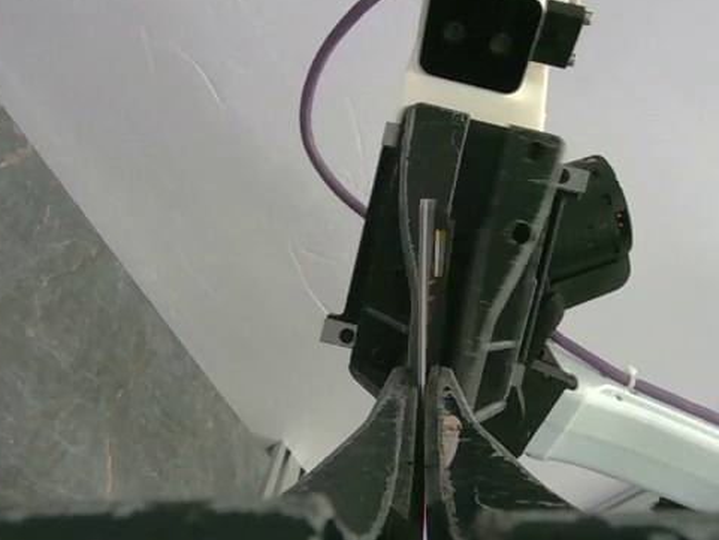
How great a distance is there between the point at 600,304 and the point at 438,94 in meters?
0.491

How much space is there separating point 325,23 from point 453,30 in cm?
42.9

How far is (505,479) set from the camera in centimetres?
8.1

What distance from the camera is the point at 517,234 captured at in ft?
0.709

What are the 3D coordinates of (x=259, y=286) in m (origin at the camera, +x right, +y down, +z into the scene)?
(-0.105, 0.018, 0.708)

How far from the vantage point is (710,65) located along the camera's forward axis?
1.990ft

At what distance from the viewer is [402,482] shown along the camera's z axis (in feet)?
0.272

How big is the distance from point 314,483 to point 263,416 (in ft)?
2.226

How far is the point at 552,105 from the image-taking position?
0.628m

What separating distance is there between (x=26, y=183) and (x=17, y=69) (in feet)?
0.441

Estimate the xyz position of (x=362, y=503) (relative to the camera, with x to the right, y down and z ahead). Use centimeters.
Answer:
(0.0, 2.7, 7.4)

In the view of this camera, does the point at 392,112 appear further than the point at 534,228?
Yes

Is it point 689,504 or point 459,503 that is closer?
point 459,503

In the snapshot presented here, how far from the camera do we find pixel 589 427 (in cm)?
36.4

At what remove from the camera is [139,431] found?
0.540 m

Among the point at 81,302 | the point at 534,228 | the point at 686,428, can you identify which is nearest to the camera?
the point at 534,228

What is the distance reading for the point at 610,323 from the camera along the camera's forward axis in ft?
2.250

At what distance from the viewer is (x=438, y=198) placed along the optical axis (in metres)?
0.219

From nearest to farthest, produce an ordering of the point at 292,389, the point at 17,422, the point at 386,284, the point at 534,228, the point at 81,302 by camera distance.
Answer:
the point at 534,228 < the point at 386,284 < the point at 17,422 < the point at 81,302 < the point at 292,389

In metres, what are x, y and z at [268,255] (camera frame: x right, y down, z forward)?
(-0.094, -0.015, 0.699)

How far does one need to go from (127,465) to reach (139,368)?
0.359 ft

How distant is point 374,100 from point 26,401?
40.4 cm

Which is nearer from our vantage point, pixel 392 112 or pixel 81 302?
pixel 81 302
